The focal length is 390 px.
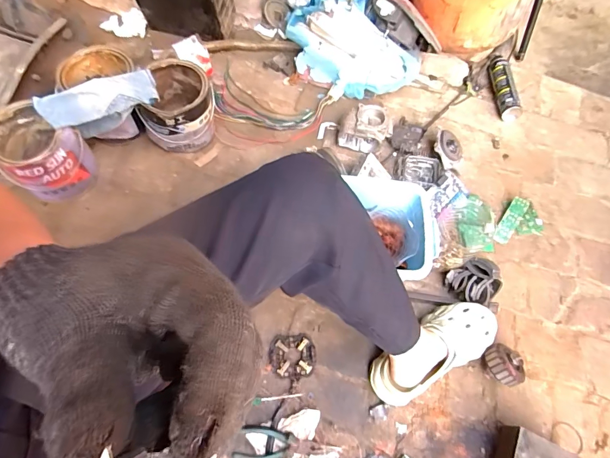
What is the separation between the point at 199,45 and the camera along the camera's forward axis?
989 mm

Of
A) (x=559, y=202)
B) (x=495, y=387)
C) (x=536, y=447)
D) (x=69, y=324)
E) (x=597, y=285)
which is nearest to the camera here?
(x=69, y=324)

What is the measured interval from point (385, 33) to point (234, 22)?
453mm

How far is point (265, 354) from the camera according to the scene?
74.2 centimetres

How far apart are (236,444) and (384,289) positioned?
1.309 feet

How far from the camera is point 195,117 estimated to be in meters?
0.86

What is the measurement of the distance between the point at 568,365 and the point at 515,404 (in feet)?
0.46

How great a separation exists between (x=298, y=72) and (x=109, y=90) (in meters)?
0.47

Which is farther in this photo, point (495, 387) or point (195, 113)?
point (195, 113)

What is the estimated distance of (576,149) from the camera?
98.7 centimetres

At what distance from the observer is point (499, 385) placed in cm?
73.4

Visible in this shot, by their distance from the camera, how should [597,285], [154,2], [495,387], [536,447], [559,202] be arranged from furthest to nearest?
1. [154,2]
2. [559,202]
3. [597,285]
4. [495,387]
5. [536,447]

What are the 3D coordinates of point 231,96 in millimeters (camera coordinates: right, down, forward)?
(-196, -356, 1035)

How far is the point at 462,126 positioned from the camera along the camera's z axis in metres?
1.02

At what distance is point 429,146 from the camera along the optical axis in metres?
0.96

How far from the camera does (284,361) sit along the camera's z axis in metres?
0.74

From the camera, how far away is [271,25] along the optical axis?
1.18 metres

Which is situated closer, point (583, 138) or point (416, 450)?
point (416, 450)

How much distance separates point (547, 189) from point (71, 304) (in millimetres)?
1037

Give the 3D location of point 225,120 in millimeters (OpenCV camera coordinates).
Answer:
(-205, -281, 1000)

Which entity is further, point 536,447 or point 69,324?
point 536,447

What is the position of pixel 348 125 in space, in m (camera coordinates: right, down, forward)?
(0.105, -0.251, 0.938)

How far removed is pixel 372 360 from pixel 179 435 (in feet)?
2.26
